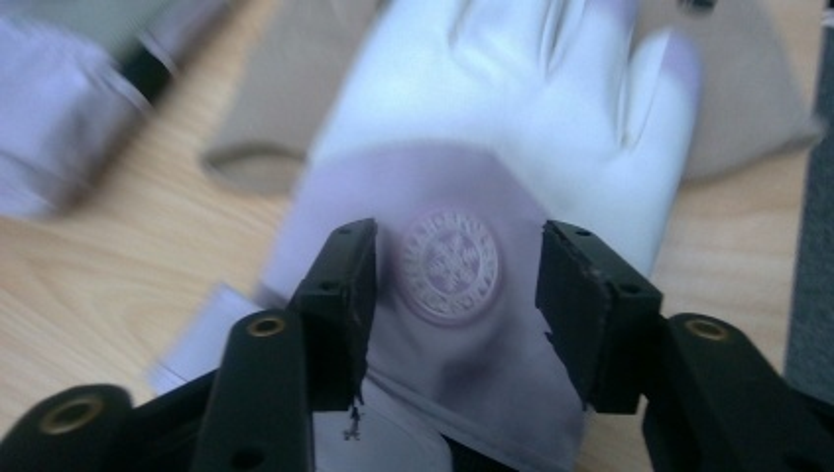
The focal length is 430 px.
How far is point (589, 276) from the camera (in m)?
0.08
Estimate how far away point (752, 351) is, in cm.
6.2
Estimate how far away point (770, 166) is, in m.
0.15
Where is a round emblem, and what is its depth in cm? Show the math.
Position in the image: (451, 264)
Edge pixels: (447, 211), (447, 319)
Apparent size = 319 - 211 = 108 px
Physical size ≈ 2.7 cm
Depth = focal length * physical size / apparent size = 430 * 2.7 / 108 = 10.8 cm
